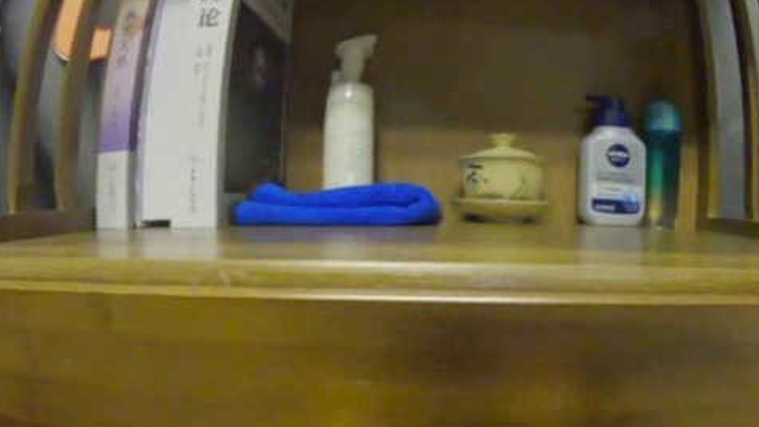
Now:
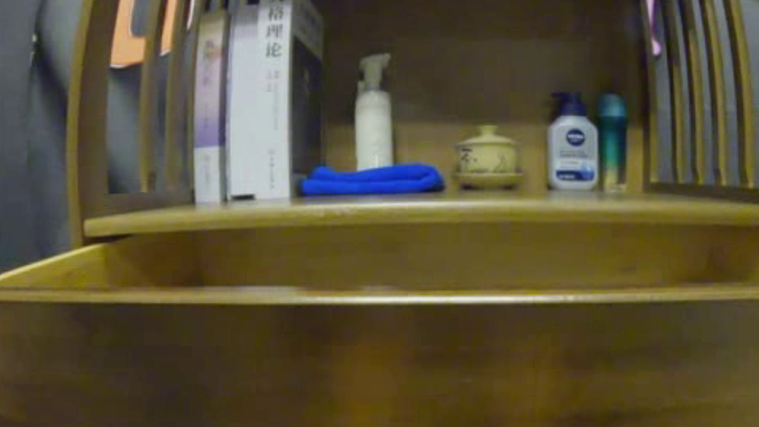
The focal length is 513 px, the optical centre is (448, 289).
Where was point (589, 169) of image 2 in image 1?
[634, 198]
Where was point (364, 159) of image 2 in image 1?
[333, 175]
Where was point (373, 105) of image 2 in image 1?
[350, 102]
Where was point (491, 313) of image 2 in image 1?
moved
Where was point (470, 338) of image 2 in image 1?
moved
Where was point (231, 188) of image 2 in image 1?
[141, 209]
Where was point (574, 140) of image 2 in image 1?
[615, 159]
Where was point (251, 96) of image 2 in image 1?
[176, 81]
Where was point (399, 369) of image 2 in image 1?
moved
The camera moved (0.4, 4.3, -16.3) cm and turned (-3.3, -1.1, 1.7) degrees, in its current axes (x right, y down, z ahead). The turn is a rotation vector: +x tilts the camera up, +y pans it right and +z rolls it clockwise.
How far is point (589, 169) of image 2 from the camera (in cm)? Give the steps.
Match in image 1: (634, 198)
Lens distortion: too large to triangulate
Estimated depth ≈ 59.8 cm
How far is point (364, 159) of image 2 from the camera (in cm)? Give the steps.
Match in image 1: (333, 175)
Lens distortion: too large to triangulate
Estimated depth ≈ 58.2 cm
